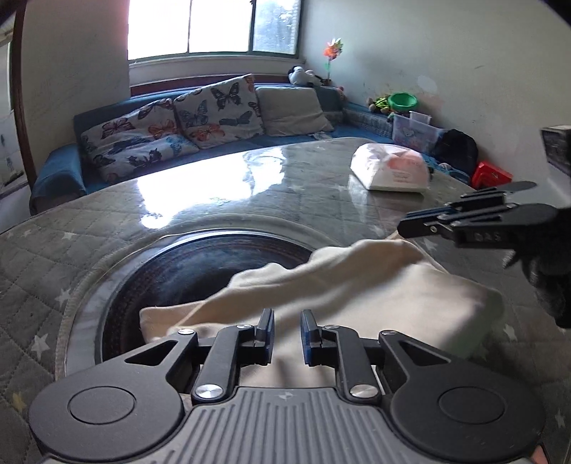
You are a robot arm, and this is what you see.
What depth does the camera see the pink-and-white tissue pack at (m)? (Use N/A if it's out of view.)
Looks like 0.395 meters.
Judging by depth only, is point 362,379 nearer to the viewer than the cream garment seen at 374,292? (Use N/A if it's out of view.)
Yes
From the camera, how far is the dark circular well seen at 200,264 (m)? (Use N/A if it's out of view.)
Its depth is about 0.250 meters.
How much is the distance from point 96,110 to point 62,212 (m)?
Estimated: 1.423 meters.
